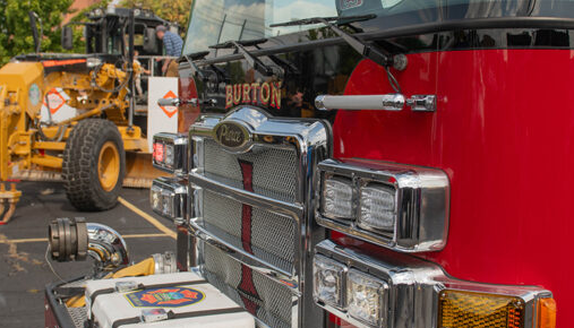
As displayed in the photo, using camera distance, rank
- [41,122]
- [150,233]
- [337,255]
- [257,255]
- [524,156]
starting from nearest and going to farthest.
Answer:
1. [524,156]
2. [337,255]
3. [257,255]
4. [150,233]
5. [41,122]

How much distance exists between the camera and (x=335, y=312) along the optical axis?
1.91 meters

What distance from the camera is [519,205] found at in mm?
1587

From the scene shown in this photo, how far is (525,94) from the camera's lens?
5.13 ft

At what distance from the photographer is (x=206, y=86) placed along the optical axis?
2.99 meters

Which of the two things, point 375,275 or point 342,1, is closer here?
point 375,275

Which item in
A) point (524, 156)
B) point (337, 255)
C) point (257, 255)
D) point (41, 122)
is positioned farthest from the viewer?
point (41, 122)

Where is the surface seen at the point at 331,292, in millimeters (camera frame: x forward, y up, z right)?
(1939, -370, 127)

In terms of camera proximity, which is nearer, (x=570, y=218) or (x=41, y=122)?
(x=570, y=218)

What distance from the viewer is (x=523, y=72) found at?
156cm

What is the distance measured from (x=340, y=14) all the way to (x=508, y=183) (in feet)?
2.68

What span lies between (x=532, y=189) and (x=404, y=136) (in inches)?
14.2

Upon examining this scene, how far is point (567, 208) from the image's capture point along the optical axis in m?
1.59

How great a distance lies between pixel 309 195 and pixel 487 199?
0.63 meters

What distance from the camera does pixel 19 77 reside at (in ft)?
30.1

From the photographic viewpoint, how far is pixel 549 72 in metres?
1.56

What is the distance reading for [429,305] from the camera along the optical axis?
166 centimetres

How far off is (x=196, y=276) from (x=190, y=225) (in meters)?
0.25

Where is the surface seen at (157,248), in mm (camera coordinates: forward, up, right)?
(7181, -898, -1374)

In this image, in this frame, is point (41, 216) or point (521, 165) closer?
point (521, 165)

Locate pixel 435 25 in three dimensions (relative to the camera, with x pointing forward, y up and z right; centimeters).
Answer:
(166, 34, 36)

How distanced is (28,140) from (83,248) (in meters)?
6.46

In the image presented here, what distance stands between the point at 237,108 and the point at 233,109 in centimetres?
5
